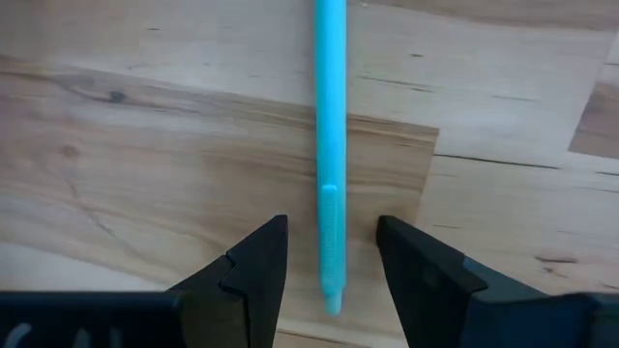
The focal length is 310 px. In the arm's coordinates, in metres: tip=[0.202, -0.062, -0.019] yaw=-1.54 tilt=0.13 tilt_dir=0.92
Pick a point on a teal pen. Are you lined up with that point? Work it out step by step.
Teal pen: at (325, 134)
Spot straight below the gripper: (340, 231)
Error right in the picture ≈ -0.006 m
Error up in the picture ≈ 0.035 m
Picture right, in the arm's axes = (cos(yaw), sin(yaw)) = (cos(-1.54), sin(-1.54)) = (0.031, -1.000)
Picture up, in the arm's axes = (-sin(yaw), cos(yaw)) = (1.000, 0.031)
Move = error right × picture right + error up × picture up = -0.006 × (0.031, -1.000) + 0.035 × (1.000, 0.031) = (0.035, 0.007) m
Goal = tip + move = (0.202, -0.062) + (0.035, 0.007) = (0.237, -0.055) m
Length of the move = √(0.035² + 0.007²) = 0.036 m
Lined up (within 0.02 m)? 0.036 ≥ 0.02, so no
